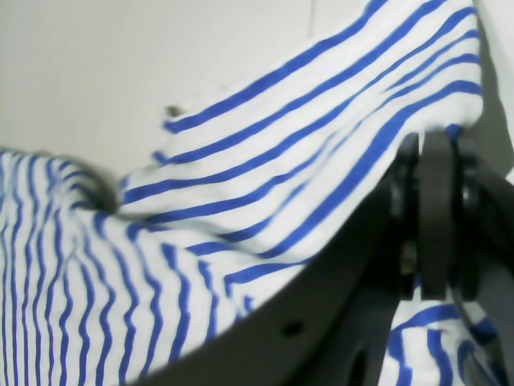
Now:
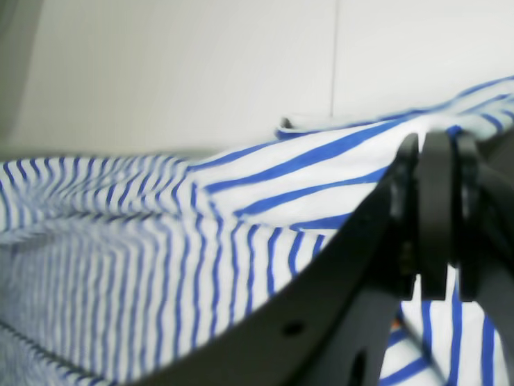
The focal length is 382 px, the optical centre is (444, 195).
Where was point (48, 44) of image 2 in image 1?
out of view
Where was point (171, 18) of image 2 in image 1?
[81, 61]
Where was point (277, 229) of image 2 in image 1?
out of view
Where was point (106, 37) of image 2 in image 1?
out of view
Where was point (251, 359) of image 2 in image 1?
on the gripper
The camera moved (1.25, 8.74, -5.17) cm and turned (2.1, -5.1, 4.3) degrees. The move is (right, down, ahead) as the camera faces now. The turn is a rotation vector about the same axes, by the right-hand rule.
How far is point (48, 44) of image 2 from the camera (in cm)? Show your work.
Match in image 1: out of view, so can't triangulate
Depth: about 37.5 cm
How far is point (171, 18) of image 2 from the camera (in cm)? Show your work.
Match in image 1: (81, 61)
Lens distortion: too large to triangulate
Depth: about 31.2 cm
